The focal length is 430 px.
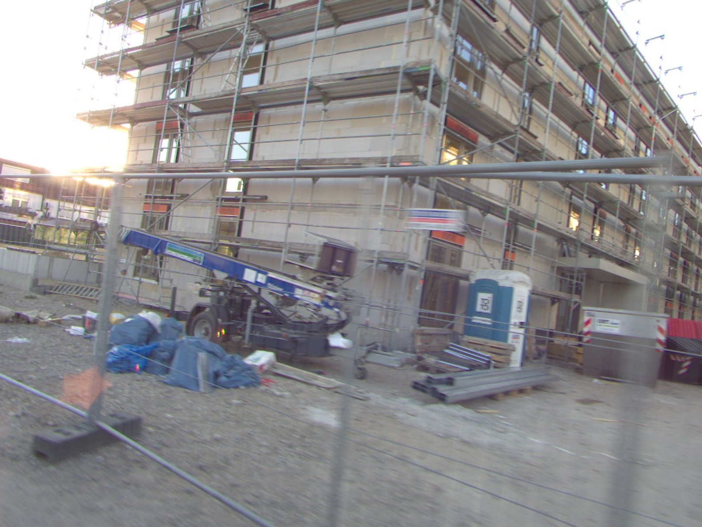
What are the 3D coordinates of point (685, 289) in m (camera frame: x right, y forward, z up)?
(19.46, 24.07, -1.42)

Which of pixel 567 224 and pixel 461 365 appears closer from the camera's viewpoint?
pixel 461 365

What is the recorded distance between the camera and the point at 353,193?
11191mm

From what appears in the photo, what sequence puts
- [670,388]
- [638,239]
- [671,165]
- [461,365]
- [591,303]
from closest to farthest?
[671,165] < [461,365] < [670,388] < [591,303] < [638,239]

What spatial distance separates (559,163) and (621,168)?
0.77 ft

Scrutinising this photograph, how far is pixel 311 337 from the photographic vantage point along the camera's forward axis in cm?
732

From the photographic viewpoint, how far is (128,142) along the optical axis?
17205mm

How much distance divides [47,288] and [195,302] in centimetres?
1031

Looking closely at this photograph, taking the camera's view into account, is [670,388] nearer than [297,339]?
No

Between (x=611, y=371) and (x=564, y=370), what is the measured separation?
1574 mm

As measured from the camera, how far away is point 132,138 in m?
17.1

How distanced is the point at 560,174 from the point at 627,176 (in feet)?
0.64

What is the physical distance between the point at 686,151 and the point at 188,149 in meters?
14.2

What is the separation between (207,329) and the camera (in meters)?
8.13

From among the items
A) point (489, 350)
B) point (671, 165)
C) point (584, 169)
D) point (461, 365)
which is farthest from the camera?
point (489, 350)

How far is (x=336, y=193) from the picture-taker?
1148 cm

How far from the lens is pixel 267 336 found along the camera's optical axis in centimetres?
760

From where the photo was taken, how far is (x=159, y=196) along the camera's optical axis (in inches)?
611

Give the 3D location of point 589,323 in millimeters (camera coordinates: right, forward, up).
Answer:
(5909, 10348, -1427)

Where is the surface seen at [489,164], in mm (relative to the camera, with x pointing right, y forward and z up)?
(474, 1459, 324)

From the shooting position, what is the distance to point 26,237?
3418 centimetres

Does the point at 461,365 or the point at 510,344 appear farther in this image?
the point at 510,344

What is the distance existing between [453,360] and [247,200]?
7775mm
